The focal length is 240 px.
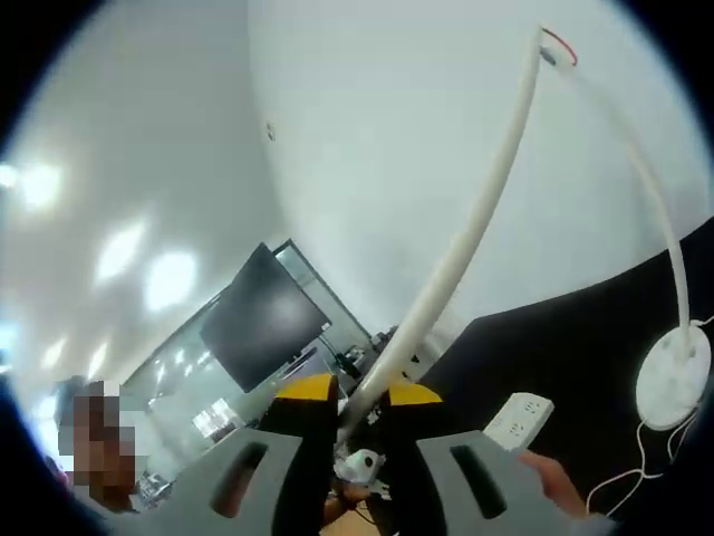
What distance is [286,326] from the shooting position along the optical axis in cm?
77.9

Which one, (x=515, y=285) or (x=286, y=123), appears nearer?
(x=515, y=285)

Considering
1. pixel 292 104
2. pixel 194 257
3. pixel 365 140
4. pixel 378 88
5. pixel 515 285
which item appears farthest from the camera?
pixel 194 257

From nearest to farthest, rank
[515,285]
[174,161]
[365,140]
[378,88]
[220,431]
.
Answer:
[378,88], [515,285], [365,140], [174,161], [220,431]

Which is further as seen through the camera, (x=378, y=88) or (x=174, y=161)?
(x=174, y=161)

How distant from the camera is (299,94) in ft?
2.681

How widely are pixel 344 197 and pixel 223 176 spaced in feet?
3.565

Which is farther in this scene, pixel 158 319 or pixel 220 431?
pixel 220 431

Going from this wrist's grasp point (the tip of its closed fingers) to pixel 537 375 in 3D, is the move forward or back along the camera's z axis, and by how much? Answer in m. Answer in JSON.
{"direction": "forward", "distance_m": 0.208}

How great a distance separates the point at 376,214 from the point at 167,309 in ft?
8.525

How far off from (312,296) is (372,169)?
222.8 cm

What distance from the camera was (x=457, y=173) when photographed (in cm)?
55.1

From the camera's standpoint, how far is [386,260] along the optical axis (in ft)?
4.049

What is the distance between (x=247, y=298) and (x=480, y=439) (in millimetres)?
880

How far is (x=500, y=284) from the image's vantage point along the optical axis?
661mm

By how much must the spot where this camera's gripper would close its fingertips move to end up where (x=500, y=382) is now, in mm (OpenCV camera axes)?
(312, 200, 297)

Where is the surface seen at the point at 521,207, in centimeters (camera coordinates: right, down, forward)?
(38.7, -15.1, 45.0)

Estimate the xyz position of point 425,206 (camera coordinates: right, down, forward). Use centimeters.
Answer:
(22.1, -21.4, 74.1)

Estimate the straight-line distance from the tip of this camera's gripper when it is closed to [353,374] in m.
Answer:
1.539

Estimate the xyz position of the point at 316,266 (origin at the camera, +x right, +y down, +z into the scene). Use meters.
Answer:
(-0.494, -0.049, 2.724)

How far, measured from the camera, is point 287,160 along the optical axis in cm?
139.6

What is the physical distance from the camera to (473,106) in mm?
379

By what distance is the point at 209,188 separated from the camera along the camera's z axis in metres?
1.469

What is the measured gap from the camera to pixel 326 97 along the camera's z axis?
721 mm

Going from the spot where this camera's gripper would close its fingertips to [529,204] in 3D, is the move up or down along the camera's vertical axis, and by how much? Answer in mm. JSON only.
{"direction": "up", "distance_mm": 207}

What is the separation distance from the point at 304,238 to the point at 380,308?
3.617 ft

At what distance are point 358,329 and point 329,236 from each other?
1.474 metres
